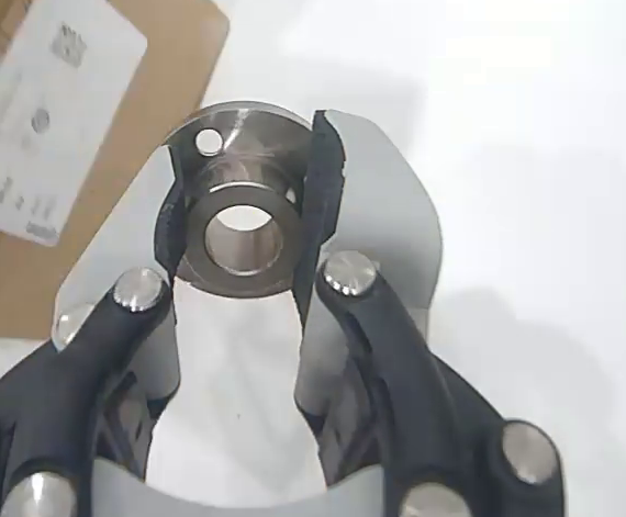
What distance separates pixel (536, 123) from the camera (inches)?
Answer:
10.4 inches
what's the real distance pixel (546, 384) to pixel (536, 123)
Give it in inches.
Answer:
4.8 inches
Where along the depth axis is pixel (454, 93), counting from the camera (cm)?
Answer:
28.0 centimeters
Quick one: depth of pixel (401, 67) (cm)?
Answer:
29.3 centimeters
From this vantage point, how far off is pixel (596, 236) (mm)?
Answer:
248 millimeters
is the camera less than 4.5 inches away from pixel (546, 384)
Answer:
no
